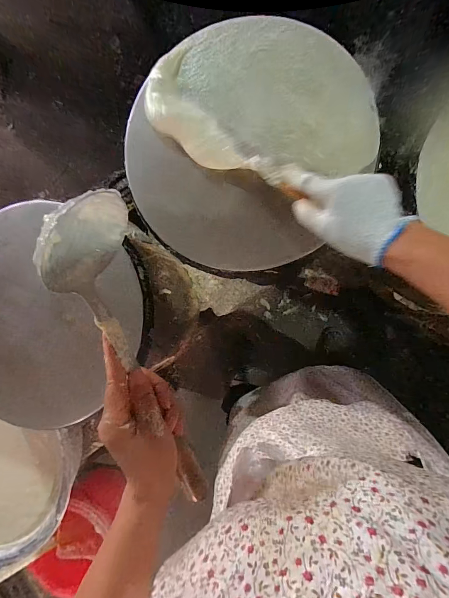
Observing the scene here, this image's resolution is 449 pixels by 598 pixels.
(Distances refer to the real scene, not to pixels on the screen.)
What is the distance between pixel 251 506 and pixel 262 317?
1135 millimetres

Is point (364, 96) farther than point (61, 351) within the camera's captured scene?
No

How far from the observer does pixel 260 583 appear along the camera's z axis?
0.198 metres

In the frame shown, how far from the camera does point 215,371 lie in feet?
4.589

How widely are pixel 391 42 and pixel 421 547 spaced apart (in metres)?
0.954

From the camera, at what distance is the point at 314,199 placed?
39.9cm

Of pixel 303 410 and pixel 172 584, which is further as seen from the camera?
pixel 303 410

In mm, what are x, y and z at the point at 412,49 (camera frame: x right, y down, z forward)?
(417, -555, 725)

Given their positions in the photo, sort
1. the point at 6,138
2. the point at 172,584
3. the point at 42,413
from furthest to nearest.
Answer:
the point at 6,138 > the point at 42,413 > the point at 172,584

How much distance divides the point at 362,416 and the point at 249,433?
17.4cm

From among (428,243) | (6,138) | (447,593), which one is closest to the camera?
(447,593)

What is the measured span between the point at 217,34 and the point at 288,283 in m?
0.920

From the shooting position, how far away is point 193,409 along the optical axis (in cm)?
138.4

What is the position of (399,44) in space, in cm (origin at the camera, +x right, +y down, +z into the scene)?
(39.6, -57.4, 73.6)

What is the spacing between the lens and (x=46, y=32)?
155.4cm

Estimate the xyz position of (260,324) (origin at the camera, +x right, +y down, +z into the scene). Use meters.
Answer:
(0.154, 0.111, 1.396)

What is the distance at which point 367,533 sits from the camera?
0.193 metres

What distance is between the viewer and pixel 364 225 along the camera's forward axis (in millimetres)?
362

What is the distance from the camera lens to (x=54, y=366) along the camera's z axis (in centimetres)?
61.0

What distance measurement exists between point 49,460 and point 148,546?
0.536m

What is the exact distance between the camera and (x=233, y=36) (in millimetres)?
501

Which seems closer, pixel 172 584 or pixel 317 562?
pixel 317 562

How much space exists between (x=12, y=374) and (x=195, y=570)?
0.513 m
